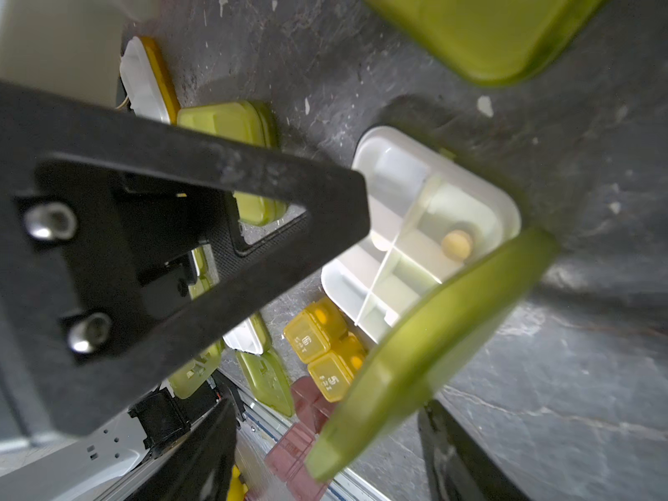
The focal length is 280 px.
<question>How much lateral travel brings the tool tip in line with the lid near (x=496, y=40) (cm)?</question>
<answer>4.2 centimeters right, roughly.</answer>
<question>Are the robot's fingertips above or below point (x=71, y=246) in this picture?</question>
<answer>The robot's fingertips appear below point (x=71, y=246) in the picture.</answer>
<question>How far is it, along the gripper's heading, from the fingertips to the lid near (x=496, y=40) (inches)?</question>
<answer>1.0 inches ahead.</answer>
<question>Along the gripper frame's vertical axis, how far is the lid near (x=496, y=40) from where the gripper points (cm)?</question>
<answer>The gripper should go 10.1 centimeters up.</answer>
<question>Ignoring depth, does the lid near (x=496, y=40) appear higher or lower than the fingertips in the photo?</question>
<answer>The lid near (x=496, y=40) is higher in the photo.</answer>
